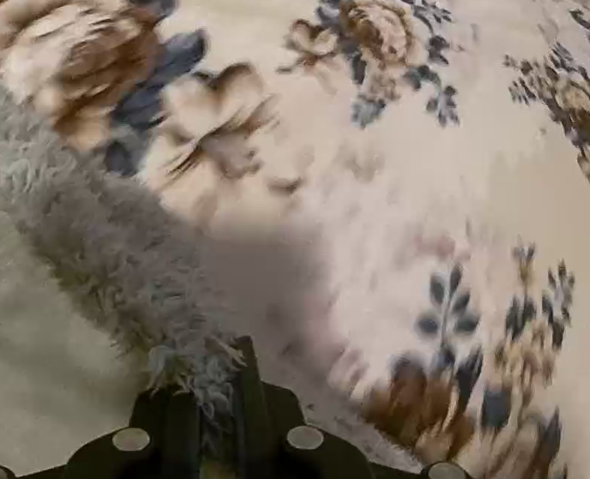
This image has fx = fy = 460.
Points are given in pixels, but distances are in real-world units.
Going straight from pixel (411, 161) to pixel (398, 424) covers 22.1 cm.
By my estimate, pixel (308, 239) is 34.3 cm from the camera.
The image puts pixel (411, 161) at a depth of 39.3 cm.
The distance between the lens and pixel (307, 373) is 32.2 cm.
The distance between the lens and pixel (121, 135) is 32.5 cm.
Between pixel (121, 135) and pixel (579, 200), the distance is 49.8 cm.
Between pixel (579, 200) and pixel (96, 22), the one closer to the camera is pixel (96, 22).
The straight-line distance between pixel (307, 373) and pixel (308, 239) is 9.9 cm.
